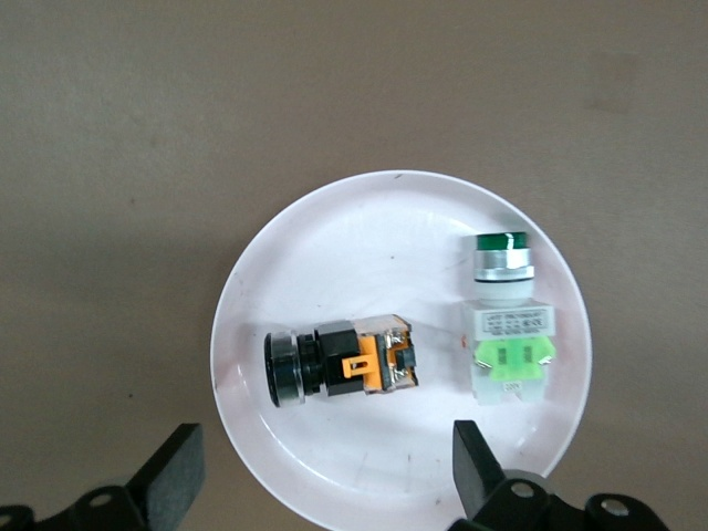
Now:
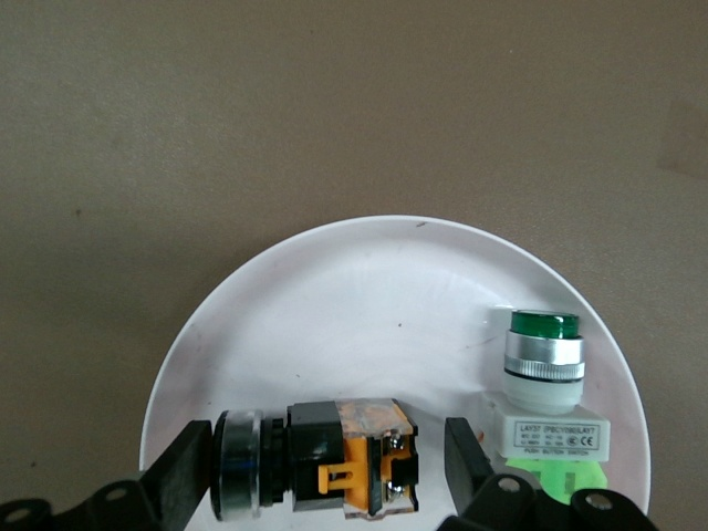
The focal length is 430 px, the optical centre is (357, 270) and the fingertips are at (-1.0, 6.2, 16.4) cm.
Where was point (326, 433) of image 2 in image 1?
[344, 337]
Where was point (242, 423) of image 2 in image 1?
[283, 338]
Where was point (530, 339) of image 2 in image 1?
[489, 252]
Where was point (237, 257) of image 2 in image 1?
[260, 220]
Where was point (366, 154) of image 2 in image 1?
[350, 126]
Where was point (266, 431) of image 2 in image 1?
[301, 343]
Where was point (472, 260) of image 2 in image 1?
[443, 200]
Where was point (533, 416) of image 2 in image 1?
[496, 309]
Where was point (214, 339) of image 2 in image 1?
[252, 284]
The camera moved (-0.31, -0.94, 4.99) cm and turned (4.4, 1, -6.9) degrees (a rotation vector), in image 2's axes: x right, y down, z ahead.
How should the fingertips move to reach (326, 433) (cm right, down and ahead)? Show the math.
In image 1: (344, 337)
Lens distortion: small
With the camera's turn undone = (344, 337) rotated by (-4.4, -1, 6.9) degrees = (326, 369)
Parallax in y = 369 − 433 = -64 px
Pixels from centre = 369 − 270 = 99 px
Depth = (focal length × move down − pixels from centre × move ahead) ÷ parallax = (430 × (-0.94) − 99 × 4.99) ÷ (-64) = (-404.2 − 494.01) ÷ (-64) = -898.21 ÷ (-64) = 14.0 cm
Right of the camera = (x − centre x) × depth ÷ focal length = (326 − 357) × 14.0 ÷ 430 = -1.0 cm
Down from the camera = (y − centre y) × depth ÷ focal length = (433 − 270) × 14.0 ÷ 430 = 5.3 cm
Offset = (right, down, depth) − fingertips = (-1.0, 5.3, 14.0) − (-1.0, 6.2, 16.4) = (0.0, -0.9, -2.4) cm
Between the fingers? maybe
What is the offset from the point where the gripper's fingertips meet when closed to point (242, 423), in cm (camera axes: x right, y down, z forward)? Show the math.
In image 1: (283, 338)
Lens distortion: small
With the camera's turn undone = (283, 338) rotated by (-4.4, -1, 6.9) degrees = (264, 362)
Parallax in y = 362 − 423 = -61 px
Pixels from centre = 362 − 270 = 92 px
Depth = (focal length × move down − pixels from centre × move ahead) ÷ parallax = (430 × (-0.94) − 92 × 4.99) ÷ (-61) = (-404.2 − 459.08) ÷ (-61) = -863.28 ÷ (-61) = 14.2 cm
Right of the camera = (x − centre x) × depth ÷ focal length = (242 − 357) × 14.2 ÷ 430 = -3.8 cm
Down from the camera = (y − centre y) × depth ÷ focal length = (423 − 270) × 14.2 ÷ 430 = 5.1 cm
Offset = (right, down, depth) − fingertips = (-3.8, 5.1, 14.2) − (-1.0, 6.2, 16.4) = (-2.8, -1.1, -2.2) cm
Between the fingers? maybe
